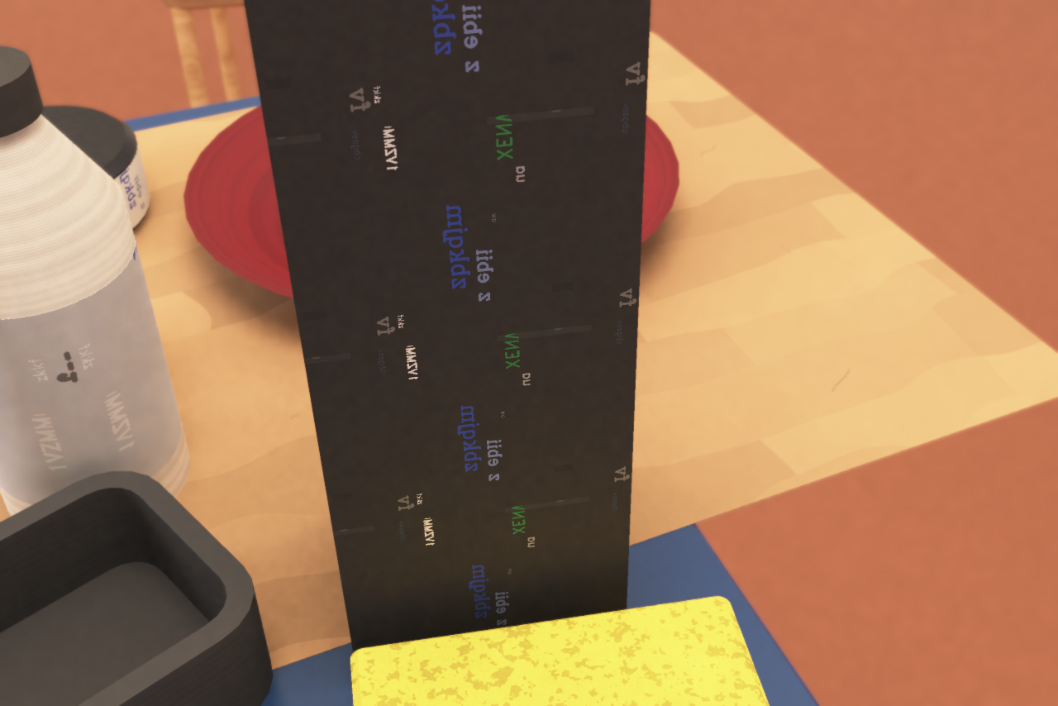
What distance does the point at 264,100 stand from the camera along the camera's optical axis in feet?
0.775

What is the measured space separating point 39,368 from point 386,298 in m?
0.134

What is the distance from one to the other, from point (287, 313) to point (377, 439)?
0.203 meters

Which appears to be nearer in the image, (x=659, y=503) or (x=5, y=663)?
(x=5, y=663)

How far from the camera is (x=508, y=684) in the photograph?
30.5cm

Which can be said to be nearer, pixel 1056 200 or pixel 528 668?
pixel 528 668

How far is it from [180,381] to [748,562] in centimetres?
117.0

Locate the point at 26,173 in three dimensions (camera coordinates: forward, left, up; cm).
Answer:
(32.9, 13.1, 4.7)

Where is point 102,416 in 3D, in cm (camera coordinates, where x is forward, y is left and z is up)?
(36.7, 12.4, -1.8)

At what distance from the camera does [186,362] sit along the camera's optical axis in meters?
0.461

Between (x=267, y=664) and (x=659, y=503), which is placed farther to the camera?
(x=659, y=503)

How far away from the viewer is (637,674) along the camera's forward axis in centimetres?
30.6

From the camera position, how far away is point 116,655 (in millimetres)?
352

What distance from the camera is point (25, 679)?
1.136ft

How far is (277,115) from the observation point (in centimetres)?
23.9

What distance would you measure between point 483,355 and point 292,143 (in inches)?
2.64

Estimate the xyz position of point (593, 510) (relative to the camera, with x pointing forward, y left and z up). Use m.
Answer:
(0.318, -0.016, -0.040)

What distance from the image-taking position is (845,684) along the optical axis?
1.385m

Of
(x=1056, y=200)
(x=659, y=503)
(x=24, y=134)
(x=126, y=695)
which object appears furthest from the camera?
(x=1056, y=200)

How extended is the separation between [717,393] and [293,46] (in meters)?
0.246

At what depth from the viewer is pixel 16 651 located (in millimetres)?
354

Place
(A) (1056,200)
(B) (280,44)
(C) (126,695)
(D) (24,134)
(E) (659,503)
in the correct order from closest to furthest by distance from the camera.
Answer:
(B) (280,44)
(C) (126,695)
(D) (24,134)
(E) (659,503)
(A) (1056,200)

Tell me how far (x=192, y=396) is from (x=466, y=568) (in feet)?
0.539
